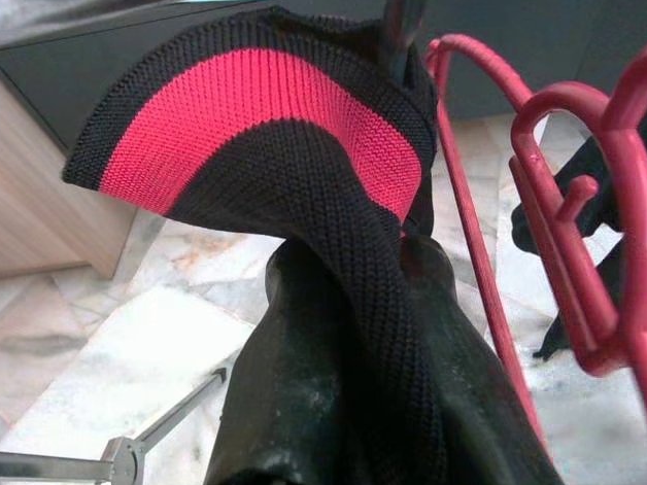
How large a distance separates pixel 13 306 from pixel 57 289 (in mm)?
105

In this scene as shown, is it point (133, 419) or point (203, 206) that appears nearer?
point (203, 206)

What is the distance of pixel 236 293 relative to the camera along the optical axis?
0.93 m

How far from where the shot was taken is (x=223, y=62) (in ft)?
0.22

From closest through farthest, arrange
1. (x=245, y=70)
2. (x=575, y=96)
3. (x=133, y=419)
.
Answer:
1. (x=245, y=70)
2. (x=575, y=96)
3. (x=133, y=419)

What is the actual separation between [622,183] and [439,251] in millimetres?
37

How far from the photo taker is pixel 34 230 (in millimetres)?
853

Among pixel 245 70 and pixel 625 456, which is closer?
pixel 245 70

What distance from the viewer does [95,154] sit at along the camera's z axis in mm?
69

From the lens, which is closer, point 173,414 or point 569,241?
point 569,241

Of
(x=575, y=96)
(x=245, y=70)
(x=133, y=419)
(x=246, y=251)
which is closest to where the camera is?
(x=245, y=70)

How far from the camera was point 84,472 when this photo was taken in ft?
1.38

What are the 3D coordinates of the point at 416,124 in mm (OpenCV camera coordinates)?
(18, -23, 79)

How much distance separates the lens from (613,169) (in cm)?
8.0

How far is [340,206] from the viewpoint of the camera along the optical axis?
6.0 centimetres

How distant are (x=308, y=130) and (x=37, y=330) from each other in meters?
1.12

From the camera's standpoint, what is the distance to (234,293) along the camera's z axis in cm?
93.5

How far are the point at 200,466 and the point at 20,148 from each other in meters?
0.69

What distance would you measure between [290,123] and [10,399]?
1070 mm

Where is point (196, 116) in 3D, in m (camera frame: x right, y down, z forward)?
(-0.021, -0.021, 0.068)

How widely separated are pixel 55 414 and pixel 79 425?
6.8 centimetres

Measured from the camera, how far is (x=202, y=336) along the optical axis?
2.876 feet

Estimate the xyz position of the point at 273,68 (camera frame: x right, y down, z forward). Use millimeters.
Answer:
(-8, -28, 67)
